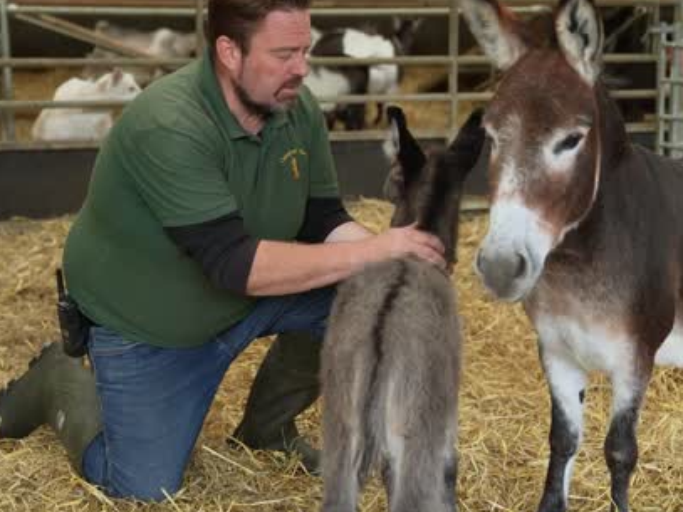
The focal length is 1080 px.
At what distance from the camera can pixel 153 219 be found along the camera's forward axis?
3.61 m

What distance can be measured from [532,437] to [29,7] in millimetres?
5893

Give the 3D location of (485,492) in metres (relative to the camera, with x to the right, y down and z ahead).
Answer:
(0.51, 0.83, 3.78)

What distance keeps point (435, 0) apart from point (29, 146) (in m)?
3.20

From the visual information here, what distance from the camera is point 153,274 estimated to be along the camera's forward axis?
3.65m

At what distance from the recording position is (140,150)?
3459mm

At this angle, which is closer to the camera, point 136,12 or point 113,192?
point 113,192

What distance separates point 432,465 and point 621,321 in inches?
27.6

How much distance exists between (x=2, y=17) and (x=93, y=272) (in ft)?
17.6

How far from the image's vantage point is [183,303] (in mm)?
3656

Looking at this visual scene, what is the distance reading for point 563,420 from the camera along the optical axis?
3447 millimetres

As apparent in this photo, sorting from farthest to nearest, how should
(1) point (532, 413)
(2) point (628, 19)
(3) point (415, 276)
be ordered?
1. (2) point (628, 19)
2. (1) point (532, 413)
3. (3) point (415, 276)

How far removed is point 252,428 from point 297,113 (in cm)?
124

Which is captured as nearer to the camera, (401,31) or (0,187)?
(0,187)

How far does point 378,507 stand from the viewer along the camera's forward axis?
3.66 metres

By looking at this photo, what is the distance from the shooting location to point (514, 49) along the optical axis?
3.03m

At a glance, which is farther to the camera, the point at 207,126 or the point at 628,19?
the point at 628,19

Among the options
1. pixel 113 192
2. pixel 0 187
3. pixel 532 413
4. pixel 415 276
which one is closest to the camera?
pixel 415 276

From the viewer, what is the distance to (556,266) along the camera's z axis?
314 cm

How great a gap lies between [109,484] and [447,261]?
148cm

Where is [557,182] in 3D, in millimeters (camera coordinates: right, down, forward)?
(573, -196, 2830)

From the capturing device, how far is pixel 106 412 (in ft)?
12.4

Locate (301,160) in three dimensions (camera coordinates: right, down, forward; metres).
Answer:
(-0.14, -0.34, 3.79)
